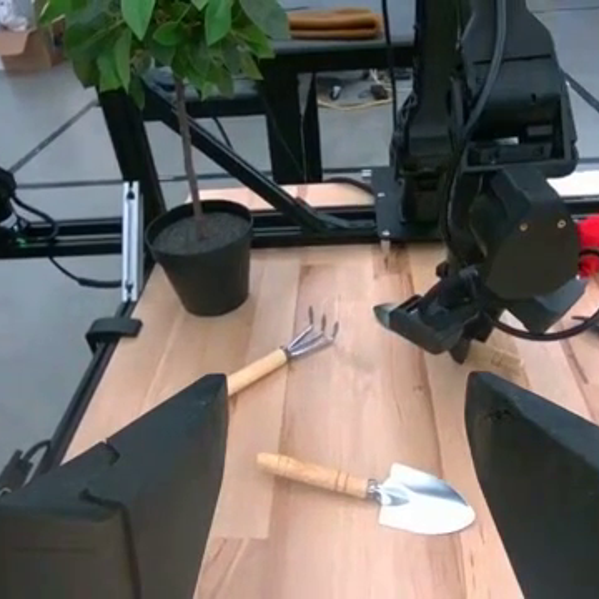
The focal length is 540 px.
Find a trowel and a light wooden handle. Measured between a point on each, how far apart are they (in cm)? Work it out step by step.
Trowel: at (425, 508), depth ~ 40.9 cm
Light wooden handle: at (283, 466), depth ~ 43.4 cm
Gap in the image plane ~ 11.1 cm
Depth gap = 43.4 - 40.9 = 2.5 cm
Straight-line distance = sqrt(gap in the image plane**2 + depth gap**2) = sqrt(11.1**2 + 2.5**2) = 11.4 cm
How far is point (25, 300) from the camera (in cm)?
215.9
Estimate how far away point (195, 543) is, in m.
0.08
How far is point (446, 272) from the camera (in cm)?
47.7
